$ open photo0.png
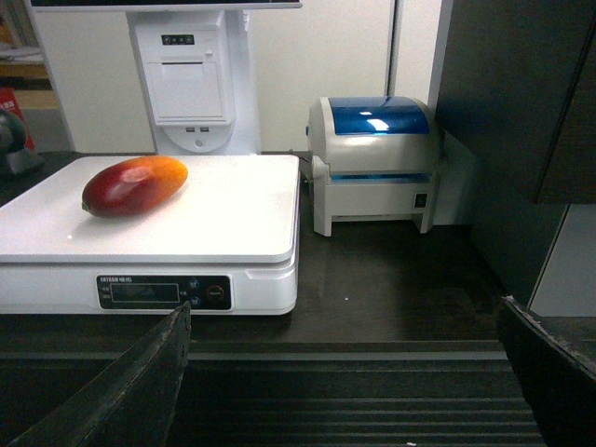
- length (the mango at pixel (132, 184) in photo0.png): 11.5cm
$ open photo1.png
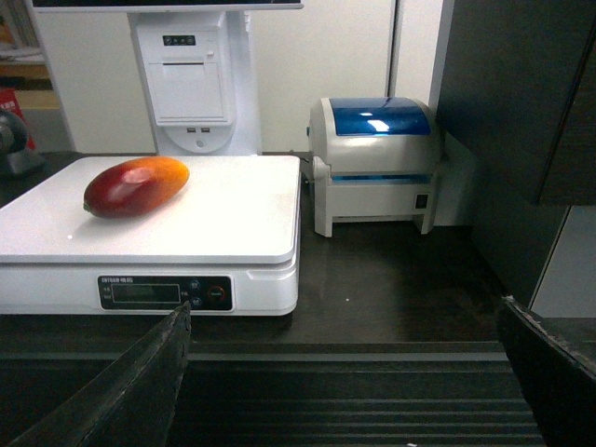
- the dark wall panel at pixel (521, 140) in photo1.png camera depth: 29.6cm
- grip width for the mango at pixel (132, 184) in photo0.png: 6.1cm
